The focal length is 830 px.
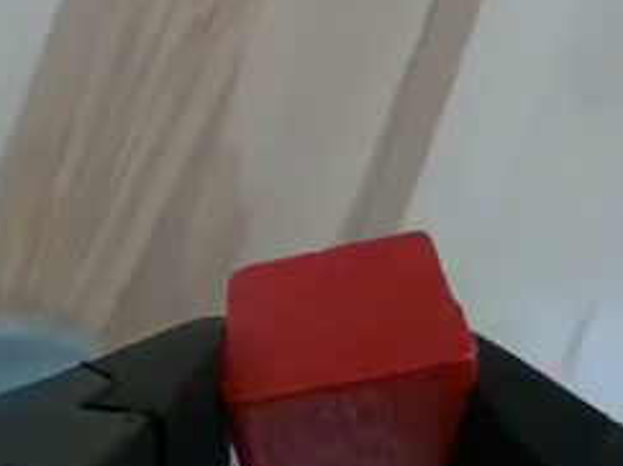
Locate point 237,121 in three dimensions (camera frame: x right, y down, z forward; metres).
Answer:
(-0.020, -0.029, 0.216)

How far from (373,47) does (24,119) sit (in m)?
0.096

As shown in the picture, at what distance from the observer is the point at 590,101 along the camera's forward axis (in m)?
0.259

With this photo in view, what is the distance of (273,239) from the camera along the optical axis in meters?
0.222

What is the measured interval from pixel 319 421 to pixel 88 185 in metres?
0.132

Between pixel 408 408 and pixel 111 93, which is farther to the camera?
pixel 111 93

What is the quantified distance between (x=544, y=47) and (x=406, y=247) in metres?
0.173

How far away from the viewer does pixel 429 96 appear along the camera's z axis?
0.779 feet

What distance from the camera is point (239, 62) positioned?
8.47 inches

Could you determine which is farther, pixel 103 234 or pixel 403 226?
pixel 403 226

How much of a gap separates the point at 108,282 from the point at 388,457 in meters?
0.130

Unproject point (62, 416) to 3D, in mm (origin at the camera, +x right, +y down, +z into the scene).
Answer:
(-19, 14, 63)

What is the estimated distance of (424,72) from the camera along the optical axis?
23.6cm

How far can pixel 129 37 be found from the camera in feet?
0.667

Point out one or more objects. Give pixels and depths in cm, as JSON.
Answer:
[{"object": "small red block", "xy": [347, 321], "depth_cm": 9.0}]

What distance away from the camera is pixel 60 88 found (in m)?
0.198

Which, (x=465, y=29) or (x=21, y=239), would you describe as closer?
(x=21, y=239)

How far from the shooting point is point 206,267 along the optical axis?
21.5 cm
